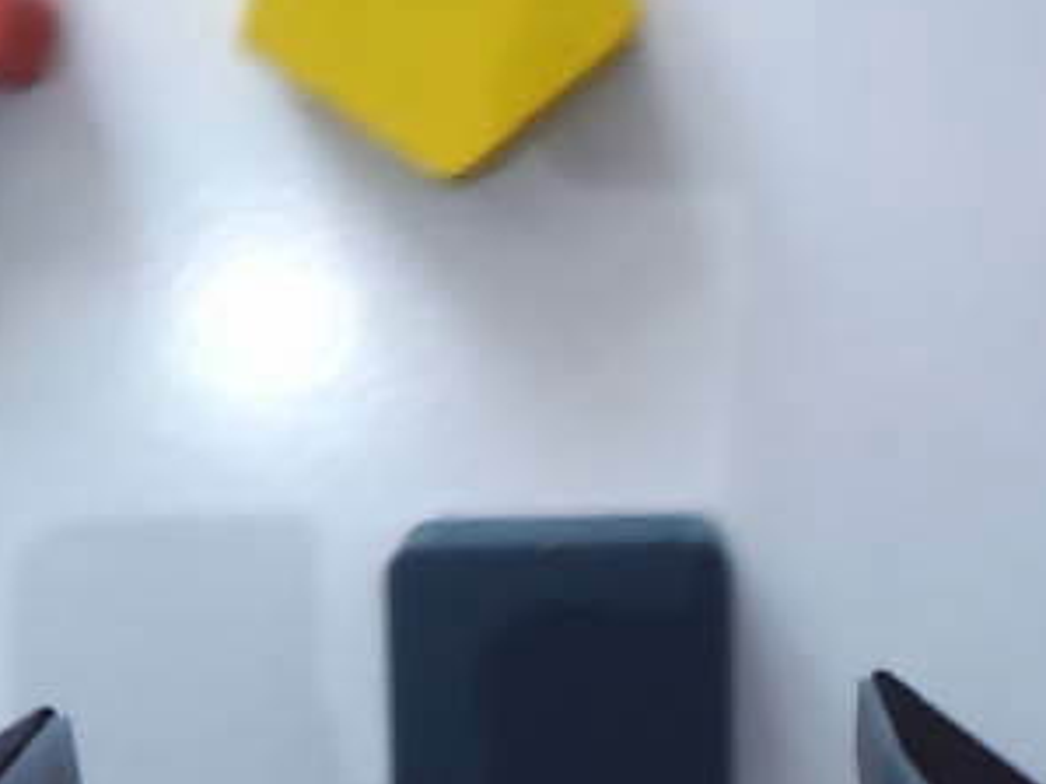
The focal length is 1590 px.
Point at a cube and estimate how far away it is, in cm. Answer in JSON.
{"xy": [554, 642], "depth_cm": 14.8}
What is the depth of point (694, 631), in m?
0.146
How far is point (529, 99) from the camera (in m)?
0.141
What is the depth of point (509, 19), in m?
0.141
